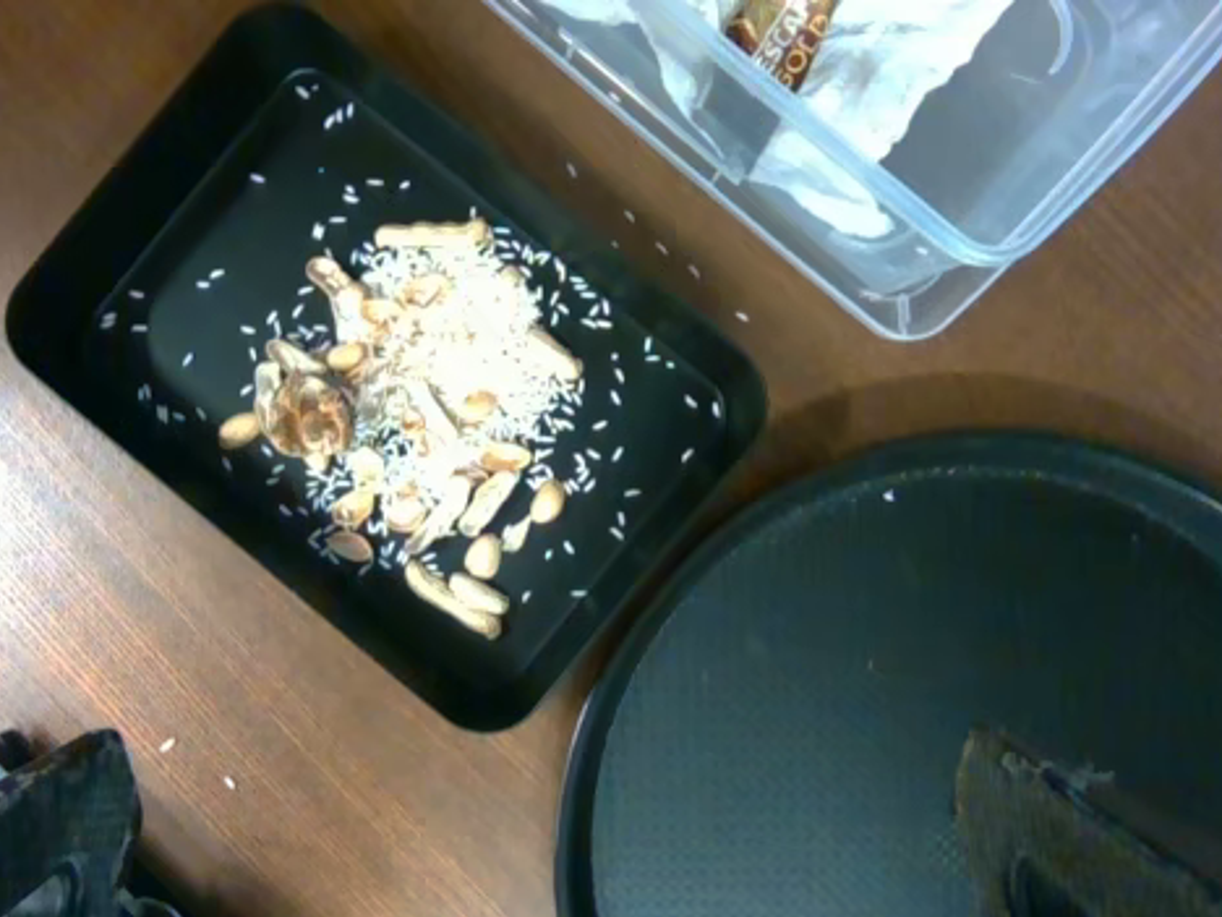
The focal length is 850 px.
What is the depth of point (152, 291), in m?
0.380
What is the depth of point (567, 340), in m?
0.376
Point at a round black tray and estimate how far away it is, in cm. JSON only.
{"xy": [996, 578], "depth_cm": 37.1}
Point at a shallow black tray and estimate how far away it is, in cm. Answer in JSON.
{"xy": [285, 121], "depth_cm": 38.0}
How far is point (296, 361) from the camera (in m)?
0.376
